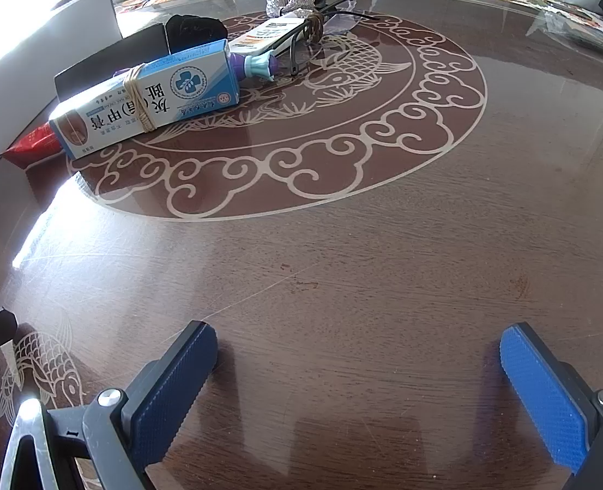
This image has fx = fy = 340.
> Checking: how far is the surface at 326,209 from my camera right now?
14.8 cm
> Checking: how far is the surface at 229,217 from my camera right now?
15.2 cm
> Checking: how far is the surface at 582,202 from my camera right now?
12.9 cm
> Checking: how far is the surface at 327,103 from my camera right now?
19.6 cm
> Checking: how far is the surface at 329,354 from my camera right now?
11.2 cm
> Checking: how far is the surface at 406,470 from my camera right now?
8.5 cm
